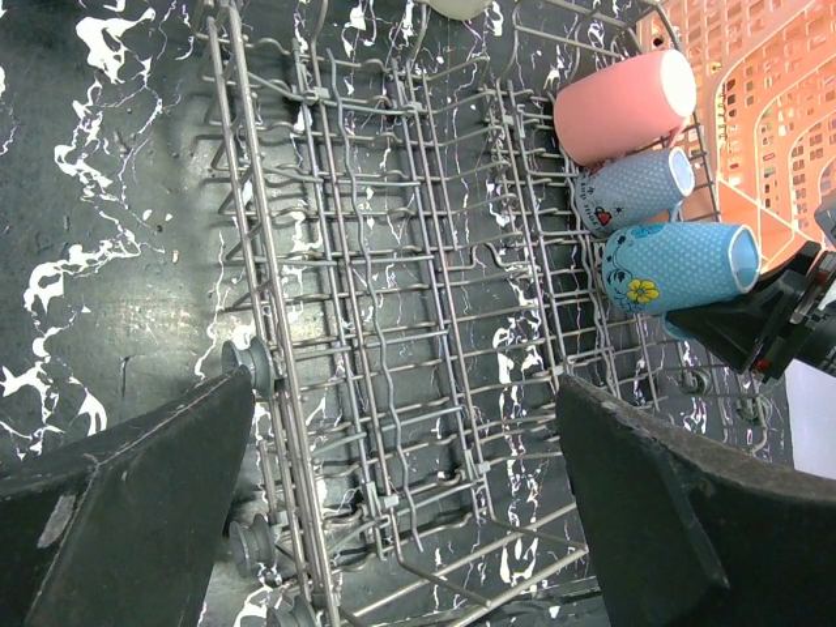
does the dish rack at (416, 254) fall within 23 inches of gripper tips
Yes or no?
Yes
